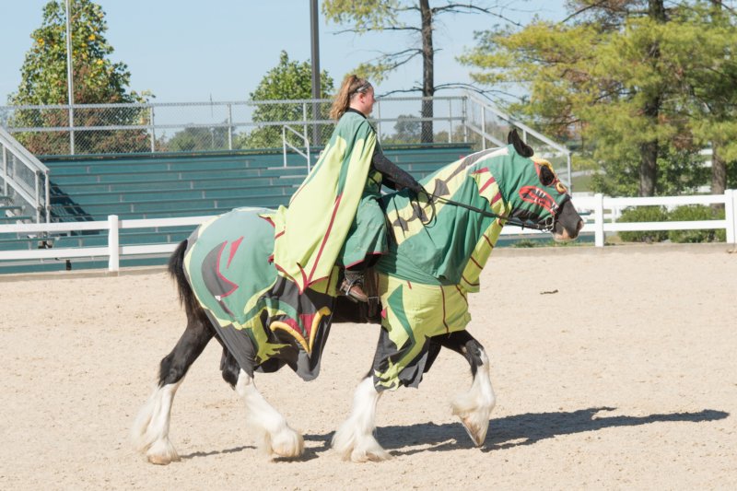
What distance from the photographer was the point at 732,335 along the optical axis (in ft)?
32.5

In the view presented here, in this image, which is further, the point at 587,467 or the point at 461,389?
the point at 461,389

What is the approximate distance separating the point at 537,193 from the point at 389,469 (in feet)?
5.86

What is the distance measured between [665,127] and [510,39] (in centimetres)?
474

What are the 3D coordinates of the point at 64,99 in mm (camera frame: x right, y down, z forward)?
(-11325, -5448, 38812)

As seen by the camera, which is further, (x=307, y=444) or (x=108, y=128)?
(x=108, y=128)

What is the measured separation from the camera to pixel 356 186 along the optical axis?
5.76 metres

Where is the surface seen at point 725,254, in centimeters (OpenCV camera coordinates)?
(609, 16, 1781)

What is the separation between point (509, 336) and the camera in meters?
10.3

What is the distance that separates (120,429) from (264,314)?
66.3 inches

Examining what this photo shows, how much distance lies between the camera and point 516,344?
32.3ft

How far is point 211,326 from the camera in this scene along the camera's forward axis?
6.35 meters

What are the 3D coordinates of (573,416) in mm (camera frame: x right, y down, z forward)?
(1371, 1146, 6980)

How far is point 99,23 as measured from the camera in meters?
41.4

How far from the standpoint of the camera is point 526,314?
1183cm

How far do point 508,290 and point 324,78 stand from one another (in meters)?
26.4

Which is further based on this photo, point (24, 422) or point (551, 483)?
point (24, 422)

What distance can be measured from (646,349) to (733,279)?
5.47 m

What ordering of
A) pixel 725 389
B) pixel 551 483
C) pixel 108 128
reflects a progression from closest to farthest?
pixel 551 483
pixel 725 389
pixel 108 128

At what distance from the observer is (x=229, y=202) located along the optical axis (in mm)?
23594

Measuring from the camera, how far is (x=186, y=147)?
79.9 feet

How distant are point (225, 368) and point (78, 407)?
71.5 inches

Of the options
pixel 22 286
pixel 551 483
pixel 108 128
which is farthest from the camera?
pixel 108 128
